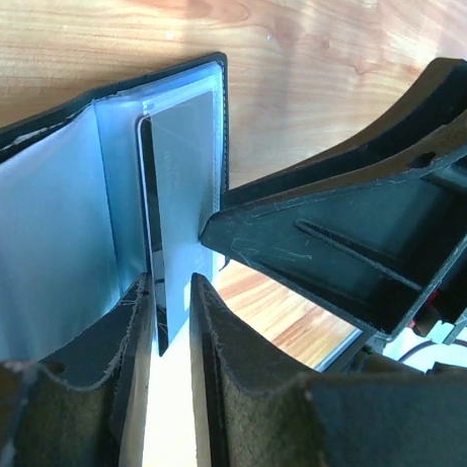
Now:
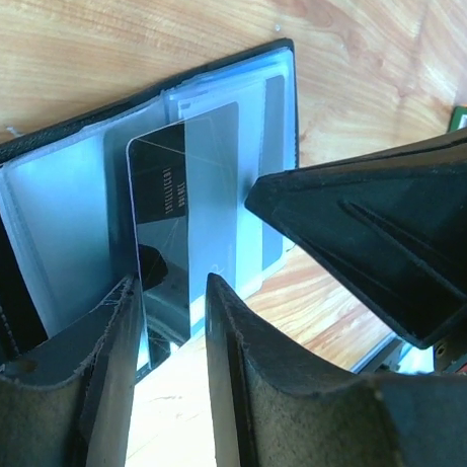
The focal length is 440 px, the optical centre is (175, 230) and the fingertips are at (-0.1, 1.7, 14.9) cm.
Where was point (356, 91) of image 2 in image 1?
[295, 82]
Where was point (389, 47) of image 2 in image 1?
[336, 24]
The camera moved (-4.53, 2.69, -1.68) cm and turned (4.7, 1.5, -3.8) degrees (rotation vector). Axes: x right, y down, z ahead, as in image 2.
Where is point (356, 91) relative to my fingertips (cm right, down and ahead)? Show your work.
Match in image 1: (295, 82)
Lens distortion: small
Corrected for the turn = (295, 82) rotated by (-4.7, -1.5, 3.8) degrees = (288, 130)
Shift in x = 288 - 356 = -68 px
Pixels from centre = 288 - 175 = 113 px
Depth = (focal length · move right - pixels from centre · move ahead) / shift = (440 · (-4.53) - 113 · (-1.68)) / (-68) = (-1993.2 - (-189.84)) / (-68) = -1803.36 / (-68) = 26.5 cm
Right of the camera = (x - centre x) · depth / focal length = (356 - 175) · 26.5 / 440 = 10.9 cm
Down from the camera = (y - centre y) · depth / focal length = (91 - 230) · 26.5 / 440 = -8.4 cm
Offset = (right, down, depth) - fingertips = (10.9, -8.4, 26.5) - (-0.1, 1.7, 14.9) = (11.0, -10.1, 11.6) cm
Between the fingers? no
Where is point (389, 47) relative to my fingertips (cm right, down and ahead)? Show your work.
Match in image 1: (336, 24)
Lens distortion: small
Corrected for the turn = (336, 24) rotated by (-4.7, -1.5, 3.8) degrees = (330, 78)
Shift in x = 330 - 389 = -59 px
Pixels from centre = 330 - 175 = 155 px
Depth = (focal length · move right - pixels from centre · move ahead) / shift = (440 · (-4.53) - 155 · (-1.68)) / (-59) = (-1993.2 - (-260.4)) / (-59) = -1732.8 / (-59) = 29.4 cm
Right of the camera ≈ 14.5 cm
Down from the camera ≈ -12.4 cm
Offset = (right, down, depth) - fingertips = (14.5, -12.4, 29.4) - (-0.1, 1.7, 14.9) = (14.6, -14.1, 14.5) cm
Between the fingers? no
